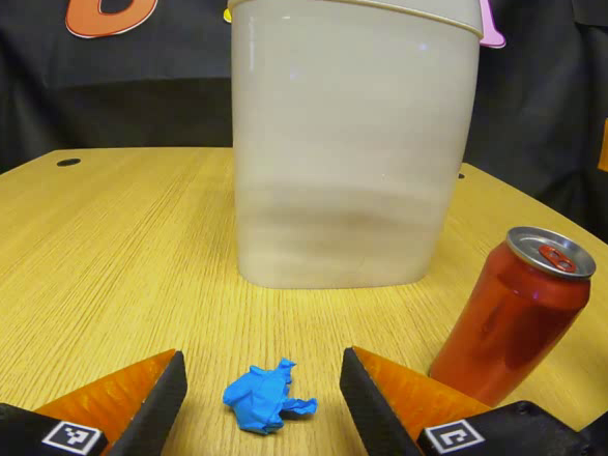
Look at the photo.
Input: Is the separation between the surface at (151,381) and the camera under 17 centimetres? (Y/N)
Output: Y
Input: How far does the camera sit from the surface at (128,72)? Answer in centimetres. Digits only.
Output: 56.9
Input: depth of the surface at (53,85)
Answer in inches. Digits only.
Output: 21.1
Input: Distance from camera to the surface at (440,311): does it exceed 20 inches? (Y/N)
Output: N
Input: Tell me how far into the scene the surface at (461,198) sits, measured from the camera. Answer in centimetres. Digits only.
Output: 49.6
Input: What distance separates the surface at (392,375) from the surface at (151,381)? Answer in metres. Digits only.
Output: 0.098
